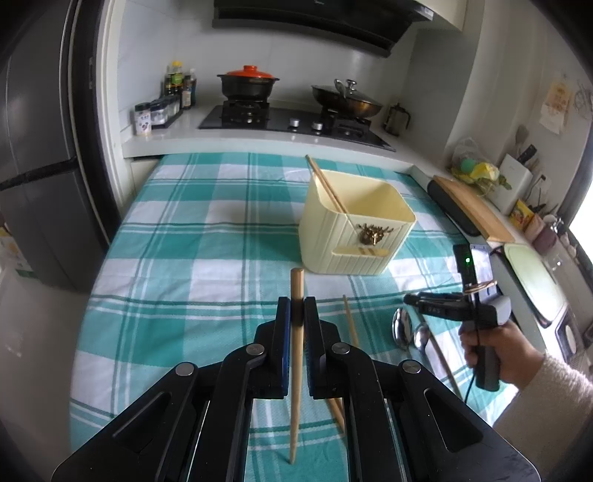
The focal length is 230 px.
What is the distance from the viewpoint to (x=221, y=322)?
0.934 ft

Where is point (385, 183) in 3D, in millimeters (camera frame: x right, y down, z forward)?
(171, -118, 399)

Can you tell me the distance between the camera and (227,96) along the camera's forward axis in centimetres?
73.4

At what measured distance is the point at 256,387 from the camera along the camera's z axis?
2.38 inches

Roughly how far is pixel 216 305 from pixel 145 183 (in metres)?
0.410

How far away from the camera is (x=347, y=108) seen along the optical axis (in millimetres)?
766

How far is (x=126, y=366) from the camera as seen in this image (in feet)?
0.668

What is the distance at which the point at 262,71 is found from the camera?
89.5cm

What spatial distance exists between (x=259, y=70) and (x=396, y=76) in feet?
2.551

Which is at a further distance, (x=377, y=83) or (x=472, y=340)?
(x=377, y=83)

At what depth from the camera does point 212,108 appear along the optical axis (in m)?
0.892

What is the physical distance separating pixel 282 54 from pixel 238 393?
1271 millimetres

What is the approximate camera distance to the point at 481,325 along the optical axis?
0.650ft

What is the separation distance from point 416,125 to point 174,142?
1.129m

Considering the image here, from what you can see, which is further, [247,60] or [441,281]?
[247,60]

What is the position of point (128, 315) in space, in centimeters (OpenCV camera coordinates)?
(-23.9, 10.0, 25.4)

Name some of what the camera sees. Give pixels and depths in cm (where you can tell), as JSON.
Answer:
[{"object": "orange lid", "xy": [249, 72], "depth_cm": 67.7}, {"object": "cream ribbed utensil holder", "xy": [355, 230], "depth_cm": 31.3}, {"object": "wooden chopstick", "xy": [296, 370]}, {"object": "lidded wok", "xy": [346, 98], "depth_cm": 71.6}, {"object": "teal-and-white checked tablecloth", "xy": [185, 259], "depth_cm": 34.6}]

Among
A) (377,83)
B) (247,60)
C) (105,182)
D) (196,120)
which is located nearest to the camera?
(105,182)
